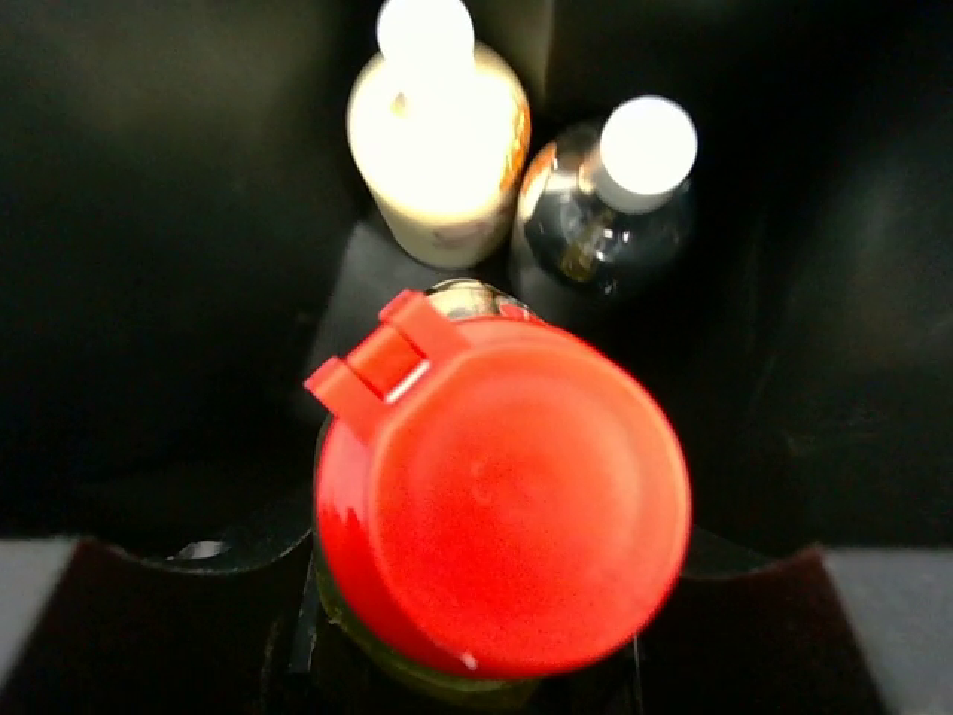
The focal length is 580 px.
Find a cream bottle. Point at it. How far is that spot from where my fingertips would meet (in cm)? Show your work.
Where the fingertips would meet: at (471, 438), depth: about 14.9 cm
Cream bottle: at (440, 149), depth: about 21.8 cm
Forward = object depth - fingertip depth = 21.8 - 14.9 = 6.9 cm
Right of the fingertips: about -1.3 cm
Down from the fingertips: about -9.9 cm
Straight-line distance = sqrt(forward^2 + right^2 + down^2) = sqrt(6.9^2 + (-1.3)^2 + (-9.9)^2) = 12.1 cm
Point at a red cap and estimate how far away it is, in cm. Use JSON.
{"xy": [507, 492], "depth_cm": 5.3}
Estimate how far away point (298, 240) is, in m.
0.259
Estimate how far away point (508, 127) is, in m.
0.218
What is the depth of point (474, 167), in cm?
22.3
